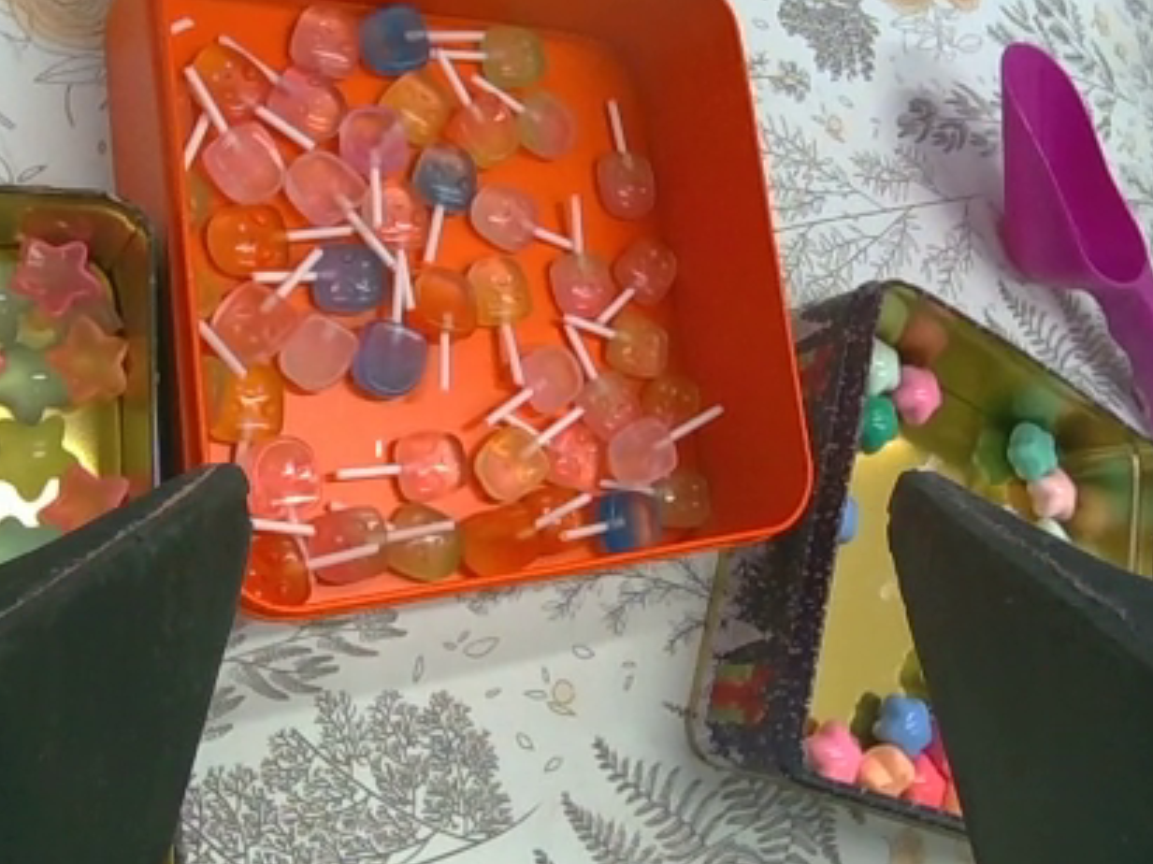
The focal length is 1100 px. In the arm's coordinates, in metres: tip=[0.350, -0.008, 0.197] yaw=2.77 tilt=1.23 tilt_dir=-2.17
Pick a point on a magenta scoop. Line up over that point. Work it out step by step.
Magenta scoop: at (1070, 231)
Going straight down, the gripper lands at: (219, 582)
Error right in the picture ≈ 0.323 m
Error up in the picture ≈ 0.157 m
Picture right, in the arm's axes = (cos(yaw), sin(yaw)) = (cos(2.77), sin(2.77)) = (-0.932, 0.363)
Picture up, in the arm's axes = (-sin(yaw), cos(yaw)) = (-0.363, -0.932)
Move = error right * picture right + error up * picture up = 0.323 * (-0.932, 0.363) + 0.157 * (-0.363, -0.932) = (-0.358, -0.029) m
Target = tip + move = (0.350, -0.008) + (-0.358, -0.029) = (-0.008, -0.037) m
Length of the move = sqrt((-0.358)^2 + (-0.029)^2) = 0.359 m
Lined up already (within 0.02 m)? 0.359 >= 0.02, so no
